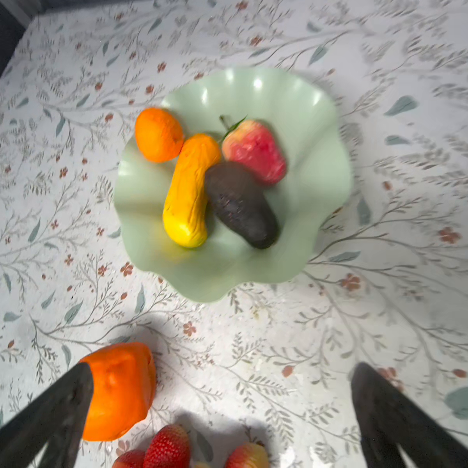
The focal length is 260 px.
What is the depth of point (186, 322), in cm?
27.6
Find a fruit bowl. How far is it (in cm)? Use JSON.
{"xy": [268, 94], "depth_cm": 26.3}
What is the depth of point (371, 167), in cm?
26.6
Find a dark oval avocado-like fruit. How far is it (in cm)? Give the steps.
Location: (242, 210)
Edges: (219, 163), (262, 248)
Size in the image = sqrt((262 - 219)^2 + (248 - 163)^2) = 95 px
Real size: about 8.7 cm
Distance = focal length * real size / size in the image = 260 * 8.7 / 95 = 23.8 cm
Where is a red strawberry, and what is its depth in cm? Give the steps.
Location: (175, 442)
Edges: (149, 446), (189, 446)
Size in the image = 189 - 149 = 40 px
Real size: about 3.3 cm
Distance = focal length * real size / size in the image = 260 * 3.3 / 40 = 21.4 cm
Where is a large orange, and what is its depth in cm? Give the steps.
Location: (159, 135)
Edges: (136, 141), (181, 126)
Size in the image = sqrt((181 - 136)^2 + (141 - 126)^2) = 47 px
Real size: about 4.7 cm
Distance = focal length * real size / size in the image = 260 * 4.7 / 47 = 26.0 cm
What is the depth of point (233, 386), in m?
0.24
